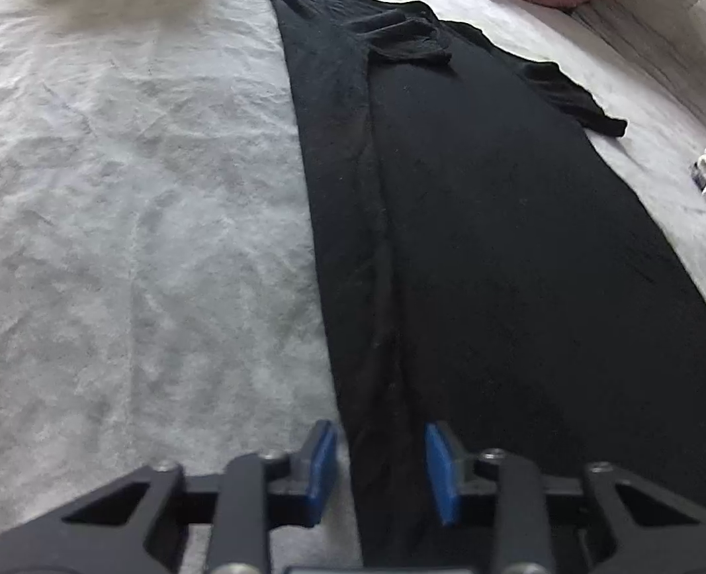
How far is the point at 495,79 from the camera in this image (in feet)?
1.504

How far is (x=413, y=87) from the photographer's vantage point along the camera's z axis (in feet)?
1.206

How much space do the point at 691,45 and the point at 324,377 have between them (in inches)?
45.21

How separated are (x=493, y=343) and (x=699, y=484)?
0.146 metres

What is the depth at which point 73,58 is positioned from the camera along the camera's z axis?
10.14 inches

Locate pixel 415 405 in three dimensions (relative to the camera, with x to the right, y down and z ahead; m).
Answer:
(0.023, 0.044, 0.180)

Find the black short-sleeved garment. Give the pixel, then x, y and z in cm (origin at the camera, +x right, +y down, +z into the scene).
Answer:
[485, 247], at (7.0, -2.1, 25.8)

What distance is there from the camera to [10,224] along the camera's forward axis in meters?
0.168

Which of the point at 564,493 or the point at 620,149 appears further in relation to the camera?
the point at 620,149

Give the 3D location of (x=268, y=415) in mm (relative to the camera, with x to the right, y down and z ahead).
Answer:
(-28, 43, 162)

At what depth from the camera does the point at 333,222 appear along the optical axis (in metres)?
0.229

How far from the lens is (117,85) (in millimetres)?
251

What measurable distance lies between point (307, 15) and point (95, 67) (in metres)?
0.205

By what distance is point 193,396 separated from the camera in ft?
0.511

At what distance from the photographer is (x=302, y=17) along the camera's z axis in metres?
0.388

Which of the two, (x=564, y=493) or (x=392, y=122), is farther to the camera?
(x=392, y=122)

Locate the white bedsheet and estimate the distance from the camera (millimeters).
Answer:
(55, 181), 191 millimeters

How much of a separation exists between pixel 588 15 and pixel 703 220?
2.803 ft
